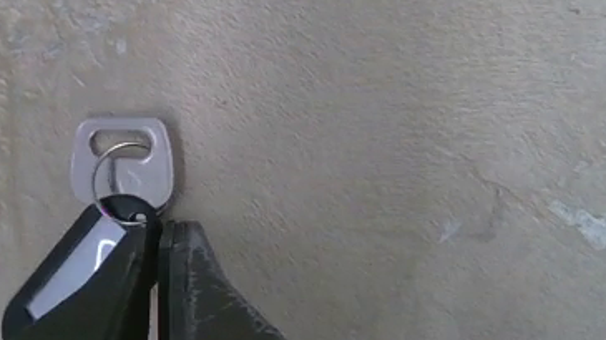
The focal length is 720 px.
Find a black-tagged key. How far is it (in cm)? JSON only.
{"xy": [60, 261], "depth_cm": 15.5}
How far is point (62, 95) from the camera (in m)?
0.16
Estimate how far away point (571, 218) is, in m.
0.14
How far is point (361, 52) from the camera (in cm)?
14.7
